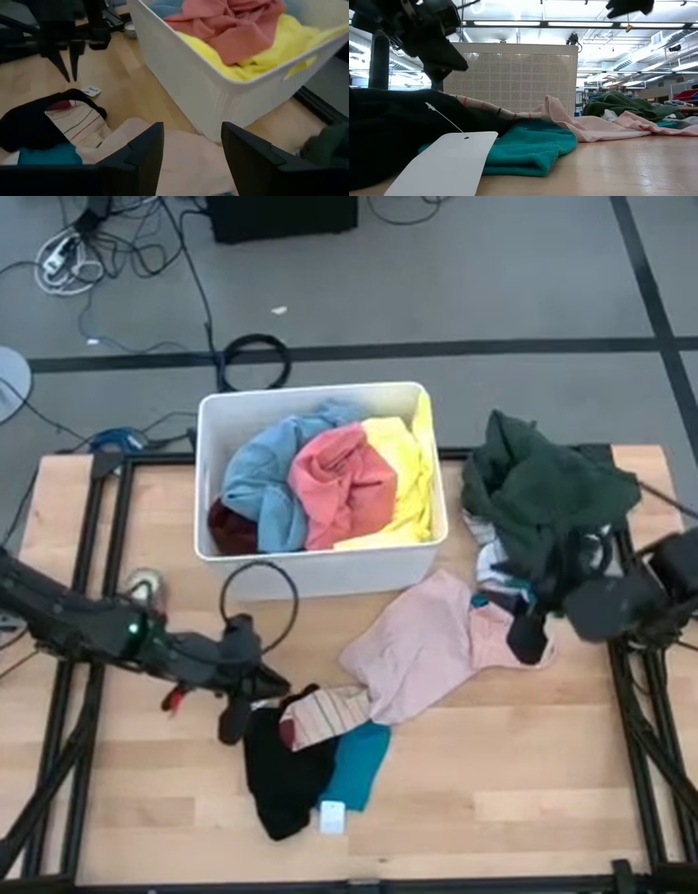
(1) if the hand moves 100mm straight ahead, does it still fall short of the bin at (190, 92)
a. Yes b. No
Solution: a
